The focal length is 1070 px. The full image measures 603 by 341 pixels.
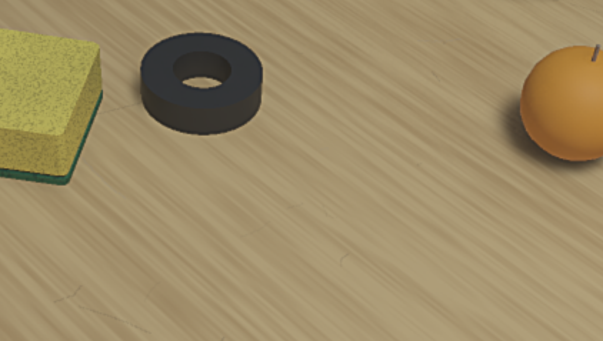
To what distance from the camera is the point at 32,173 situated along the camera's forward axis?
545 mm

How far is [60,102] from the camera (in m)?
0.538

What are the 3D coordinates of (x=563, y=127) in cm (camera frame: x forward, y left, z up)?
(55.9, -13.9, 2.3)

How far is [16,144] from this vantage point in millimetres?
531

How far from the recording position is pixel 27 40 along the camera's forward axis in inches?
22.48

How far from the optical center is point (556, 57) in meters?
0.570

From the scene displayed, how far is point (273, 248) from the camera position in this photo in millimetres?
528

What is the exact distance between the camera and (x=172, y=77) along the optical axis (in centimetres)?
58.7

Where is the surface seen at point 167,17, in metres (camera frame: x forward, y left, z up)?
(0.658, 0.080, 0.092)

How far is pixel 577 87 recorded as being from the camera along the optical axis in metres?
0.554

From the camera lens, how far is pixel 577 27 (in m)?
0.688
